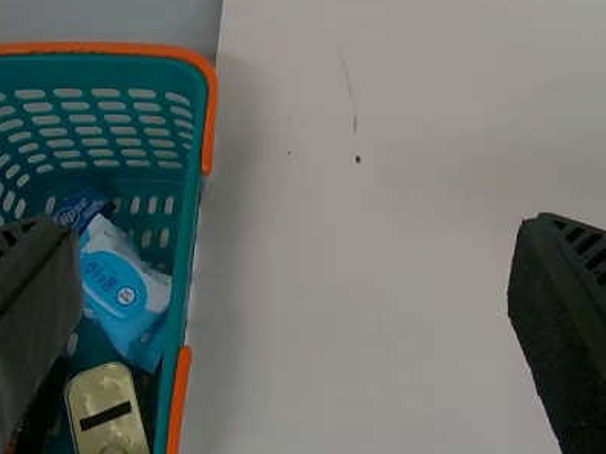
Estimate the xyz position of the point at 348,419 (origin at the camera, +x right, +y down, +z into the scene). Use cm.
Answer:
(3.2, 13.1, 41.7)

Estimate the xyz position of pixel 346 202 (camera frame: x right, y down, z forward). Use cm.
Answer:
(3.6, -2.0, 47.9)

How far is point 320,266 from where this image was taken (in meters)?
0.460

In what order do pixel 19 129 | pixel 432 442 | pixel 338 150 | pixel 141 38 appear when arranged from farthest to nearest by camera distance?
1. pixel 141 38
2. pixel 19 129
3. pixel 338 150
4. pixel 432 442

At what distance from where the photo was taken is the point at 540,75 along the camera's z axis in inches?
20.44

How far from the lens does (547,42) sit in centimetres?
53.3

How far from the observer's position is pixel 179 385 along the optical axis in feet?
1.220

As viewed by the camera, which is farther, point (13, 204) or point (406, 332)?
point (13, 204)

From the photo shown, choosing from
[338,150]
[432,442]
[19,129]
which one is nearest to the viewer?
[432,442]

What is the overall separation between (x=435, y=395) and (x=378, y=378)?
4.1 cm

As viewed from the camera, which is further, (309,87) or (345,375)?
(309,87)

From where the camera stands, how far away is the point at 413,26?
1.787ft

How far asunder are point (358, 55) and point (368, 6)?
2.36 inches

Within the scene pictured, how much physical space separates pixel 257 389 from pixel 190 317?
72 mm

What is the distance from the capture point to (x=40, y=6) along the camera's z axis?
2.097 feet

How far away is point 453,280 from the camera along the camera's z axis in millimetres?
451

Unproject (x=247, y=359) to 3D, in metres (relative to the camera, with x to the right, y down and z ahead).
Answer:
(-0.039, 0.094, 0.435)

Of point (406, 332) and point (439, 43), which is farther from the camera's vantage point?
point (439, 43)

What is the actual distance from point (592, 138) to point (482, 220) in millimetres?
130

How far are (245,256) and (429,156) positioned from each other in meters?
0.172

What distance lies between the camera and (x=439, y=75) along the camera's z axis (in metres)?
0.523

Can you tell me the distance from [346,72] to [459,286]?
0.214m

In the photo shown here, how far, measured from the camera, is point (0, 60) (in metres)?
0.494
